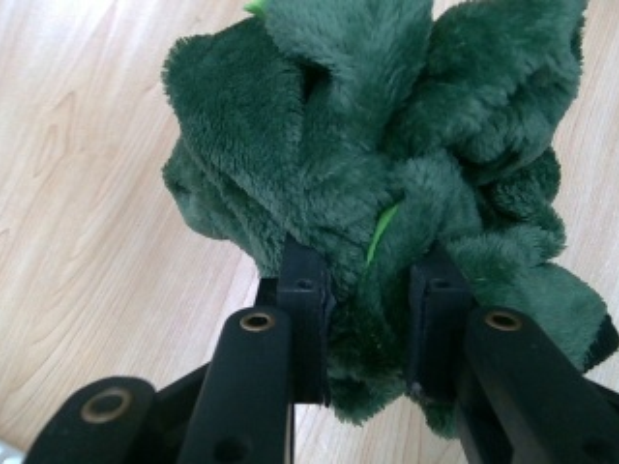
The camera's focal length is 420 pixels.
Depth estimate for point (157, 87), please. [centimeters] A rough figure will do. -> 27
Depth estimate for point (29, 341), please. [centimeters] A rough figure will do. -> 25
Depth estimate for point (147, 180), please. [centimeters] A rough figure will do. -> 26
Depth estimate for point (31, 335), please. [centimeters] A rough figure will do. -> 25
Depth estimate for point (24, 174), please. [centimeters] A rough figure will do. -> 27
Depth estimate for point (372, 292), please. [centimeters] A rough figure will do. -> 8
